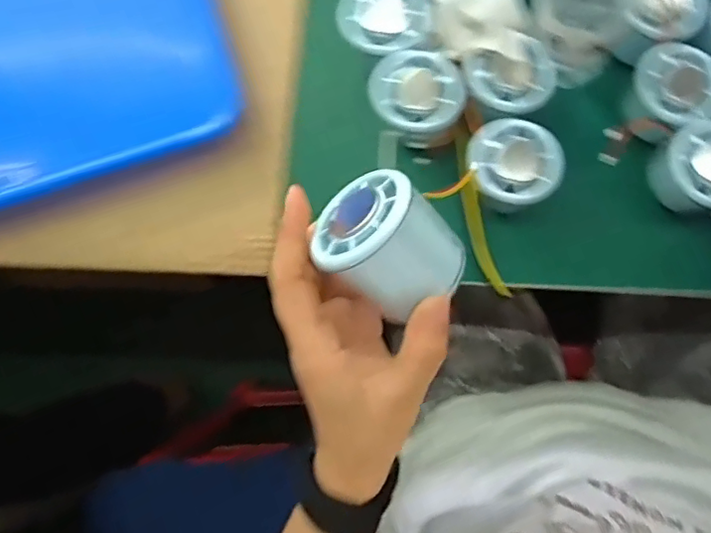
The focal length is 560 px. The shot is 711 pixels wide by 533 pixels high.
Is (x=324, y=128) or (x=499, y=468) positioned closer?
(x=324, y=128)

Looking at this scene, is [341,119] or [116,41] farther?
[116,41]

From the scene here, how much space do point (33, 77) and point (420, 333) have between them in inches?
19.32

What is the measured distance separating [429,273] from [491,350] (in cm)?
33.6

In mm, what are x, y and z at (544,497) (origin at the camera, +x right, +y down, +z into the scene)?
(131, 157, 384)

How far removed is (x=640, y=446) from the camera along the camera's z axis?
0.46m

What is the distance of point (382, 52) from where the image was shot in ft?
1.26

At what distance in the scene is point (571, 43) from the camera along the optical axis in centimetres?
33.6

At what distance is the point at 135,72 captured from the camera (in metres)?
0.62

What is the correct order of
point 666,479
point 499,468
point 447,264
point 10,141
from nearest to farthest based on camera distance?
point 447,264
point 666,479
point 499,468
point 10,141

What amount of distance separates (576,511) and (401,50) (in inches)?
13.15

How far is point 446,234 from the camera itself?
27.8cm

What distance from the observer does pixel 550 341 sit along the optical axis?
2.050ft

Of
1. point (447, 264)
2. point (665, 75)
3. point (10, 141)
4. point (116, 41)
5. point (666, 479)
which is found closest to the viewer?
point (447, 264)

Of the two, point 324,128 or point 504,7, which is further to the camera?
point 324,128

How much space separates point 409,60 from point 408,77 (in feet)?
0.04

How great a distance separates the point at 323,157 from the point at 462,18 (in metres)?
0.15

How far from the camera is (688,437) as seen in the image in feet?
1.53

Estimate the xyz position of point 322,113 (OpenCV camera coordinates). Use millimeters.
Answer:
(-23, -120, 439)

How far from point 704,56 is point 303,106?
297 millimetres

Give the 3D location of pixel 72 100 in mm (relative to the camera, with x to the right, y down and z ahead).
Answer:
(-265, -164, 594)

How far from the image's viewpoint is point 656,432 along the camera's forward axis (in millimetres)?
472

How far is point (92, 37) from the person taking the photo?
23.69 inches
